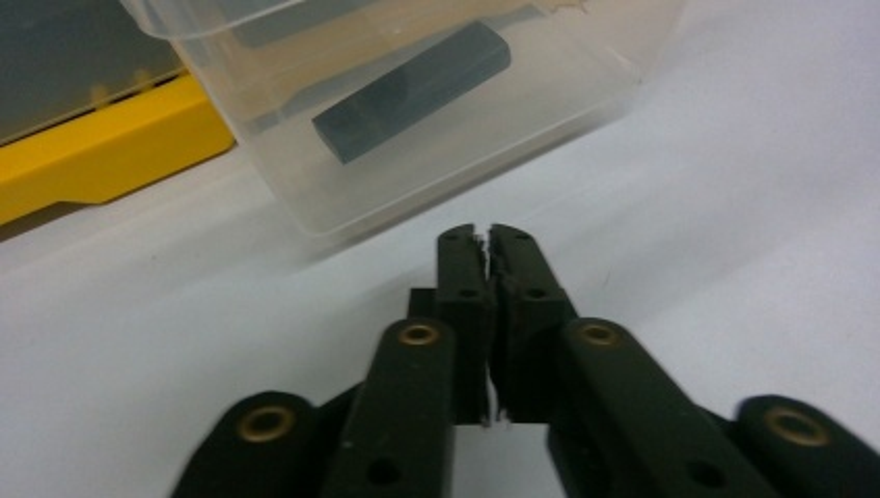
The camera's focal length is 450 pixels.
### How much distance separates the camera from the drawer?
Approximately 15.8 cm.

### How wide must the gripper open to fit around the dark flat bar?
Approximately 1.6 cm.

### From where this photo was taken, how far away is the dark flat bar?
Approximately 13.2 cm.

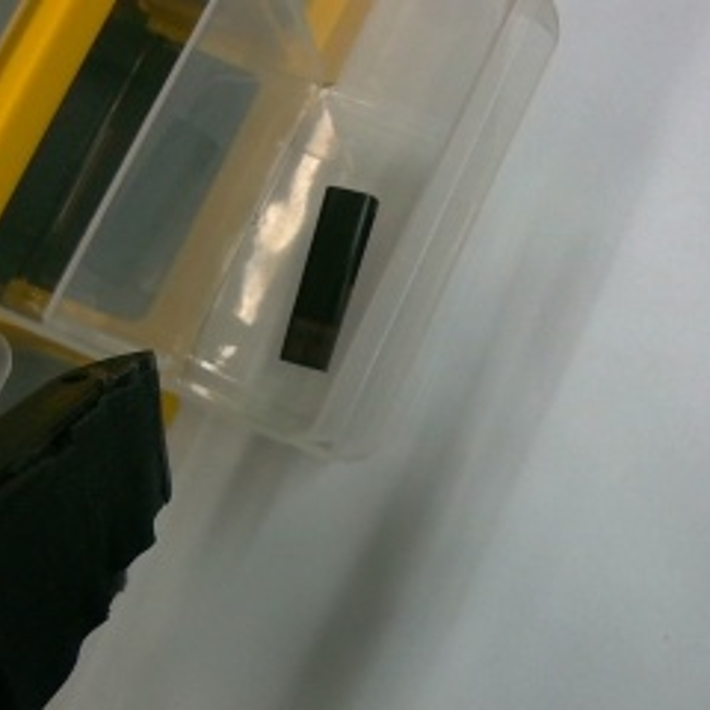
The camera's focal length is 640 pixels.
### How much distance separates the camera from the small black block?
Approximately 21.2 cm.

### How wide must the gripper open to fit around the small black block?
Approximately 1.7 cm.

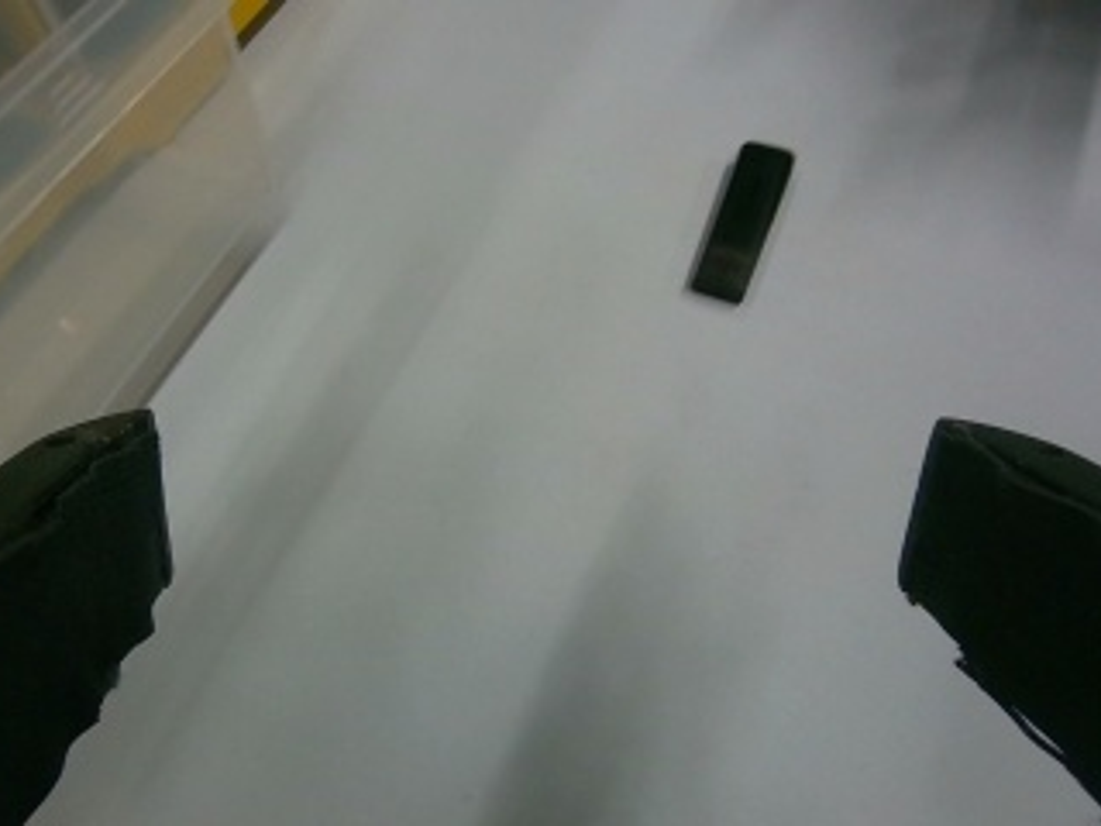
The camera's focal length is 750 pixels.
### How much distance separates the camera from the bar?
Approximately 23.2 cm.

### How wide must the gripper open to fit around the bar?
Approximately 1.8 cm.

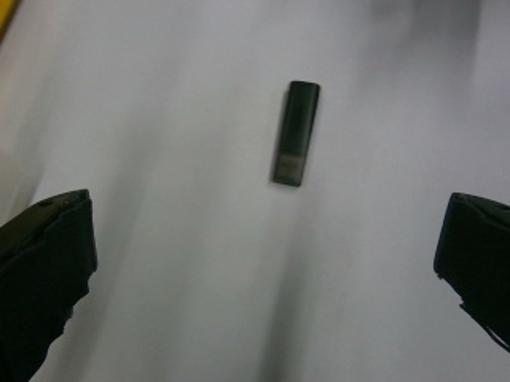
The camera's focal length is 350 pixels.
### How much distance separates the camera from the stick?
Approximately 19.0 cm.

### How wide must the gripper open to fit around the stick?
Approximately 1.7 cm.

